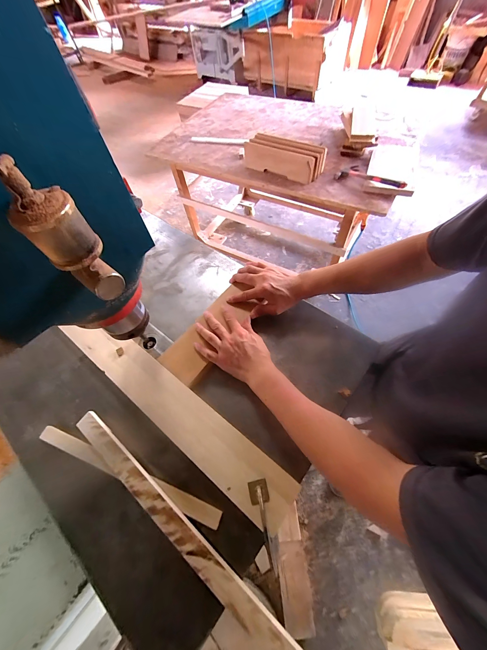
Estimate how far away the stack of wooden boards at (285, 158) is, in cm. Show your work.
Endpoints: (243, 148), (324, 167)
True span ≈ 34.8 cm
Apparent span = √((324 - 243)² + (167 - 148)²) = 83 px
Focal length ≈ 240 px
Depth = focal length · true span / apparent span = 240 · 34.8 / 83 = 100.6 cm
